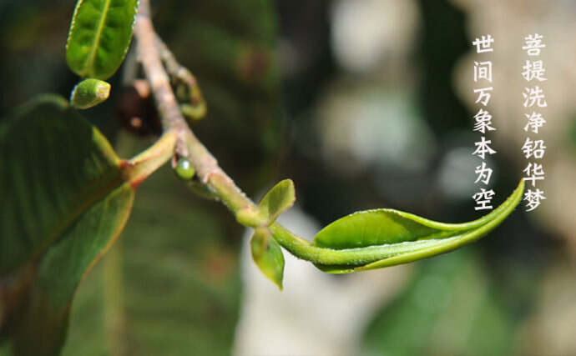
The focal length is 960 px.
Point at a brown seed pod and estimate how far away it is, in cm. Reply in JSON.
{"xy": [138, 109], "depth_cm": 18.9}
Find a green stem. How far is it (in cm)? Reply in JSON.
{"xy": [149, 159], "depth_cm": 16.3}
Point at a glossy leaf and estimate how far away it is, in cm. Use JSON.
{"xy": [401, 237], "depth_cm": 14.7}
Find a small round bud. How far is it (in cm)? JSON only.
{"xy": [89, 93], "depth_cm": 14.9}
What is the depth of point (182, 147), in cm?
16.4
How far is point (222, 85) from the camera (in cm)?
25.1
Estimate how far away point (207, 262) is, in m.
0.250
